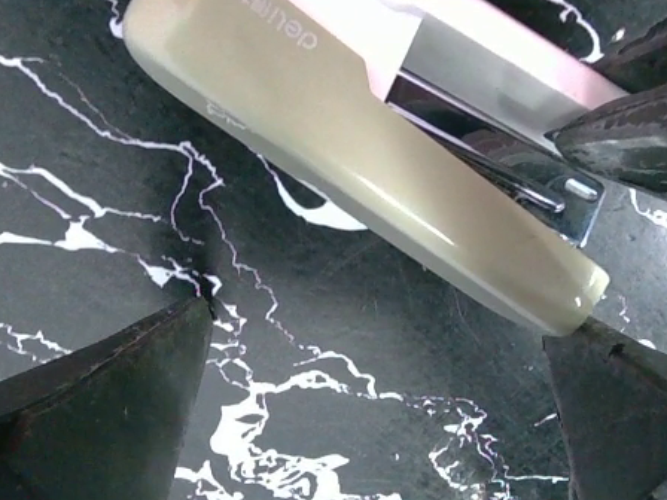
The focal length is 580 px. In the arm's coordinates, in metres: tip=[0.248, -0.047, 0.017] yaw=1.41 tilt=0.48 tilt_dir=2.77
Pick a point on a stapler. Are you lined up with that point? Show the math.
Stapler: pixel (350, 145)
Going straight down, the gripper lands at: (369, 297)
Error right in the image ~ -0.007 m
Error up in the image ~ 0.051 m
Image right, in the arm's axes = (cos(yaw), sin(yaw)) = (cos(1.41), sin(1.41)) = (0.160, 0.987)
Image up, in the arm's axes = (-sin(yaw), cos(yaw)) = (-0.987, 0.160)
Move = error right * image right + error up * image up = -0.007 * (0.160, 0.987) + 0.051 * (-0.987, 0.160) = (-0.051, 0.001) m
Goal = tip + move = (0.248, -0.047) + (-0.051, 0.001) = (0.197, -0.046) m
Length of the move = sqrt((-0.051)**2 + 0.001**2) = 0.051 m
Lined up (within 0.02 m)? 0.051 >= 0.02, so no
